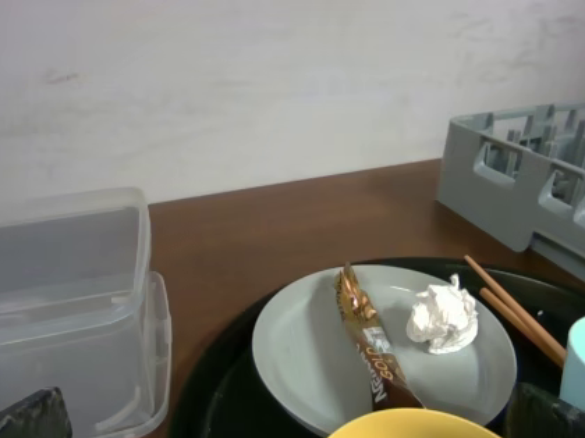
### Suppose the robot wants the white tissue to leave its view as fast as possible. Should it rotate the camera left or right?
left

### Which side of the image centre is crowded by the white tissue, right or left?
right

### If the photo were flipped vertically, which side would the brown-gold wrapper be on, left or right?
right

